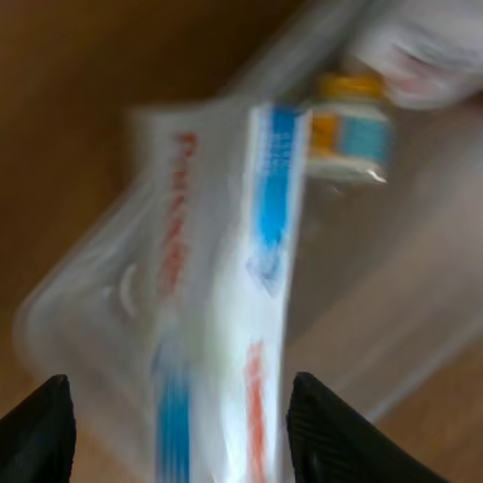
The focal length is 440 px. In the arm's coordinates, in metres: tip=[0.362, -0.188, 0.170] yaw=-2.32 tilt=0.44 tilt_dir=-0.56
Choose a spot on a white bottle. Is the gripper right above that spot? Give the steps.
White bottle: pixel (442, 46)
Going straight down, the gripper lands at: (209, 288)
Gap right in the image ~ 0.102 m
Gap up in the image ~ 0.117 m
Image right, in the arm's axes = (cos(yaw), sin(yaw)) = (cos(-2.32), sin(-2.32)) = (-0.681, -0.732)
Image up, in the arm's axes = (-sin(yaw), cos(yaw)) = (0.732, -0.681)
Move = gap right * image right + gap up * image up = 0.102 * (-0.681, -0.732) + 0.117 * (0.732, -0.681) = (0.016, -0.154) m
New position = tip + move = (0.362, -0.188) + (0.016, -0.154) = (0.378, -0.342) m
Length of the move = sqrt(0.016**2 + (-0.154)**2) = 0.155 m
Lined up (within 0.02 m)? 0.155 >= 0.02, so no
